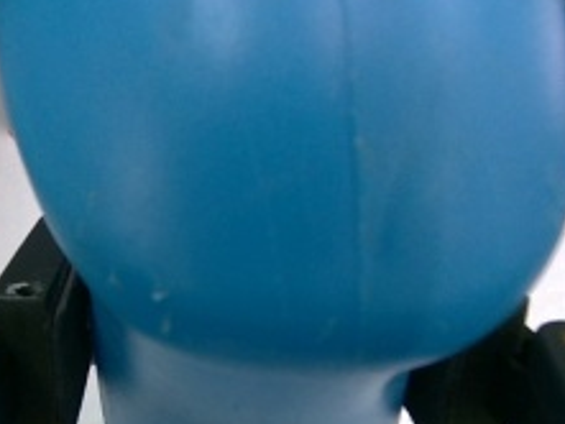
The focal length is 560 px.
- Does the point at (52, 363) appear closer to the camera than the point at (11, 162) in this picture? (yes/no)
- Yes.
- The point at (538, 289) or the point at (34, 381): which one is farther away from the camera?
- Farther: the point at (538, 289)
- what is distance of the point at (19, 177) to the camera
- Close to 32.8 cm.
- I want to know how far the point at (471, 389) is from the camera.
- That's 7.8 cm.
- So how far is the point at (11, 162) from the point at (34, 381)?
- About 31.2 cm apart.
